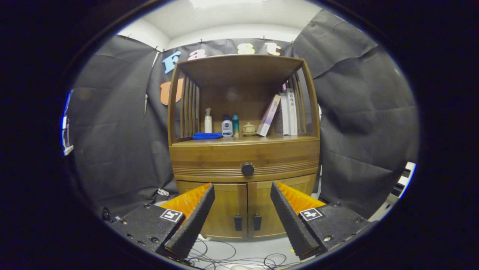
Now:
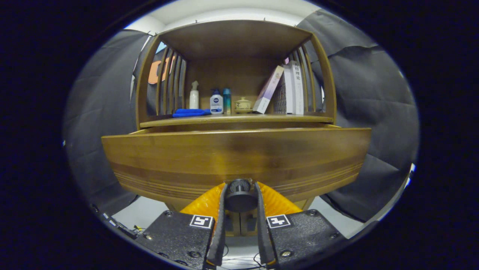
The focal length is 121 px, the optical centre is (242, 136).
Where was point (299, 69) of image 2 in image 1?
[293, 95]
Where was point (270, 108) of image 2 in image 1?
[271, 131]
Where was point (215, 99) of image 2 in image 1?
[226, 124]
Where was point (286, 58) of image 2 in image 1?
[284, 84]
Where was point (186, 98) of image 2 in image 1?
[201, 122]
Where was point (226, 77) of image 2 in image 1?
[234, 104]
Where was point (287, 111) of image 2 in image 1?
[284, 133]
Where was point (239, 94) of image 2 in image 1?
[245, 119]
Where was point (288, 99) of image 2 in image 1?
[285, 123]
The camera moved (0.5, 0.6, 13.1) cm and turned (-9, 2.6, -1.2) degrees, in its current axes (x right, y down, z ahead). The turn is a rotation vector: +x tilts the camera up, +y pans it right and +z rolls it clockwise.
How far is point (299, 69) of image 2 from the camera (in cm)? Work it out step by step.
Match in image 1: (293, 95)
Lens distortion: too large to triangulate
Estimated depth ≈ 38.4 cm
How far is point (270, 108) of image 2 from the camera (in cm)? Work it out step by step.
Match in image 1: (271, 131)
Lens distortion: too large to triangulate
Estimated depth ≈ 60.4 cm
